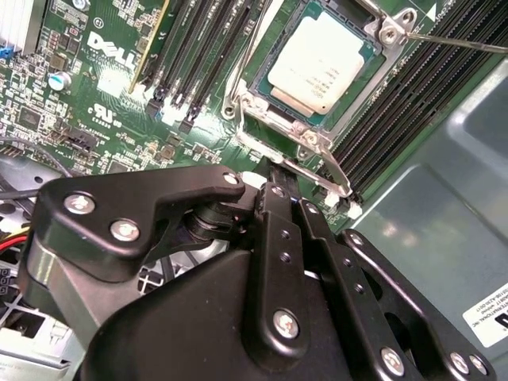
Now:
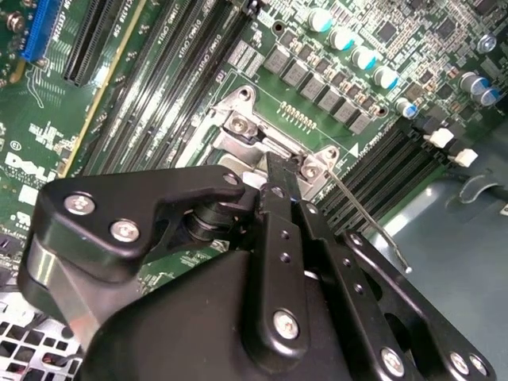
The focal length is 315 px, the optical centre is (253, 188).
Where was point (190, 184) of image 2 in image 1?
on the gripper
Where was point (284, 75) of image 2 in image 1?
out of view
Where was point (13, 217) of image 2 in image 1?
[90, 110]
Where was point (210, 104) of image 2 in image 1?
out of view
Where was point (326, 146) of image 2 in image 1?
[403, 8]
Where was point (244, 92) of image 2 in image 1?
out of view
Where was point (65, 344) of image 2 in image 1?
hidden
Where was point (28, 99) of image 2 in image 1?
out of view
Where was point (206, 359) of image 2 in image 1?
on the gripper
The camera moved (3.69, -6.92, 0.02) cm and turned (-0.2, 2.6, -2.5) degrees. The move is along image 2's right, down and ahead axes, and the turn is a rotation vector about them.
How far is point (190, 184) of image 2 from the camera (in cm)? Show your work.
Match in image 1: it moves with the camera, so can't triangulate
Estimated depth ≈ 9.8 cm
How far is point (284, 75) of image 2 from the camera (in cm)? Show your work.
Match in image 1: out of view, so can't triangulate
Estimated depth ≈ 14.0 cm
